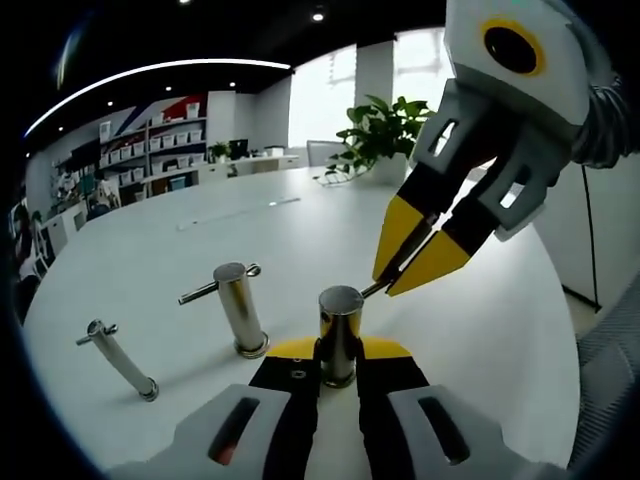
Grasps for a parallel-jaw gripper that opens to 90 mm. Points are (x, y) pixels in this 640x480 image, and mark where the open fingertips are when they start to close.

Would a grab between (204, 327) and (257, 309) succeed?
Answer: No

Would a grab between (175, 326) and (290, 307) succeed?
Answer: Yes

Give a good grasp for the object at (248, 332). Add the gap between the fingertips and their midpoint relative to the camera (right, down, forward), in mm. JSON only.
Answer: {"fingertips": [[198, 309], [282, 319]], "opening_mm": 57, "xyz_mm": [-58, 42, 113]}

